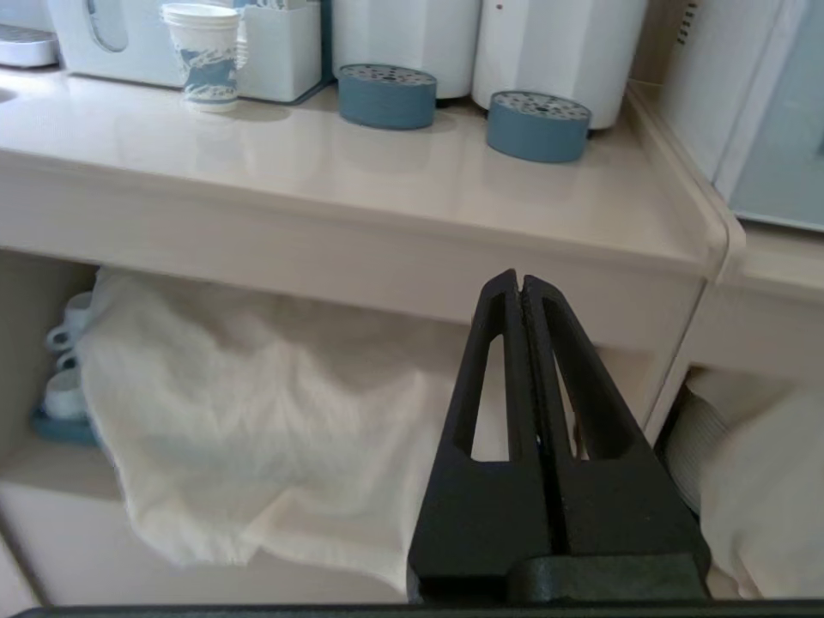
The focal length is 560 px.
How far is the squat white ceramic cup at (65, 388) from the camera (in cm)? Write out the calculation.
Physical span ≈ 7.2 cm
Endpoints: (65, 370), (65, 420)
Span in the image = 420 - 370 = 50 px
Depth = focal length × physical span / span in the image = 560 × 7.2 / 50 = 80.6 cm
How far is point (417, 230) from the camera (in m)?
0.47
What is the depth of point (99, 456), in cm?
80.5
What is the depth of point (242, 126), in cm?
59.7
